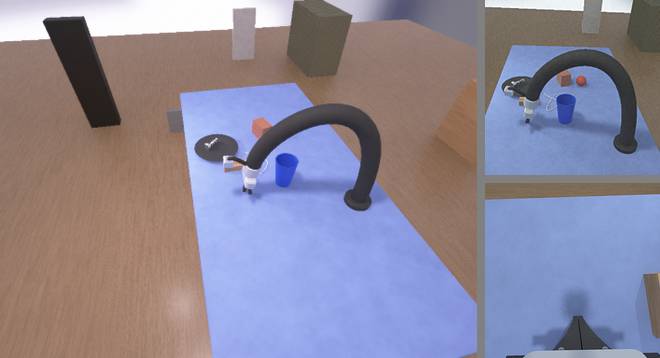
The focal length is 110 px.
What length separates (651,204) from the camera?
0.18 m

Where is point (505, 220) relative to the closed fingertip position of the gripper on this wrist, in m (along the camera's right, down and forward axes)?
(-0.105, -0.141, 0.002)

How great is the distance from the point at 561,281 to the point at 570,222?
0.09 m

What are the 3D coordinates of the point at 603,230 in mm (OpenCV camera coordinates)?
(49, -63, 171)

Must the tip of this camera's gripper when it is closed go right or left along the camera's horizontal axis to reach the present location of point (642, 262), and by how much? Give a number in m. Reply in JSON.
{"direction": "right", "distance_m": 0.106}

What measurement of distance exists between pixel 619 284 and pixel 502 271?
6.75 inches

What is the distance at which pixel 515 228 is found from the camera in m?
0.16

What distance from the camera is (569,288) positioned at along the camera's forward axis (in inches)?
6.22

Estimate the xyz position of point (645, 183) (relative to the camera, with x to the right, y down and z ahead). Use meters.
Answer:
(0.725, -0.864, 1.072)

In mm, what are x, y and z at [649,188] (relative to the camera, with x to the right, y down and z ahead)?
(764, -819, 1073)

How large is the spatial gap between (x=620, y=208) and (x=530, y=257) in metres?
0.16

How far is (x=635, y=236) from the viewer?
177mm

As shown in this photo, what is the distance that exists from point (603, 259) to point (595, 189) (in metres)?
1.13

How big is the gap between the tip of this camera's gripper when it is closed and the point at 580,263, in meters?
0.08

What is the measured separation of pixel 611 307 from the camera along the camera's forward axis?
163 millimetres

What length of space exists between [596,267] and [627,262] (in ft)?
0.17

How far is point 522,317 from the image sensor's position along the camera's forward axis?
147 millimetres

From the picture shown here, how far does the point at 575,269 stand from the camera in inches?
6.34

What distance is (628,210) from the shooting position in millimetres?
179

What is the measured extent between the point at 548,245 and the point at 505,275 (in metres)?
0.07

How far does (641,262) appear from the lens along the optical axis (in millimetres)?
174
